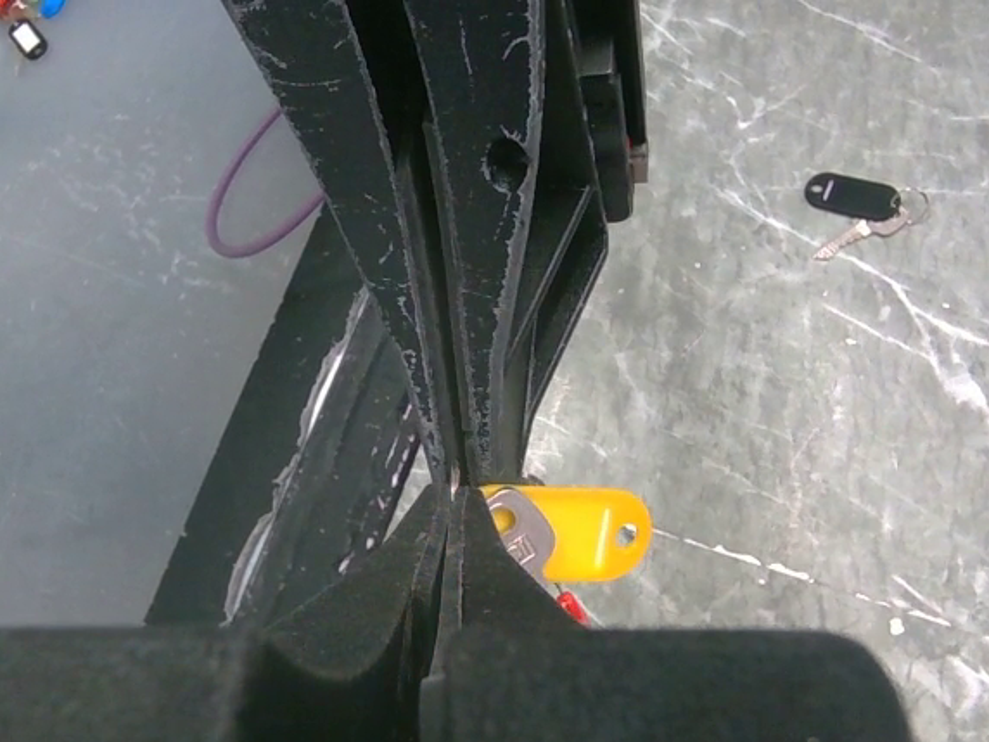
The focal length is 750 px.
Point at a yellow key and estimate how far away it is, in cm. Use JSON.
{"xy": [573, 528], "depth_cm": 16.6}
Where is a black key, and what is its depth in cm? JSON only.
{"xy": [855, 194], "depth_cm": 41.0}
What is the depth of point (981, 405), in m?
0.366
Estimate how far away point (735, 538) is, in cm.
37.4
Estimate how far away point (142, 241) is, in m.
0.519
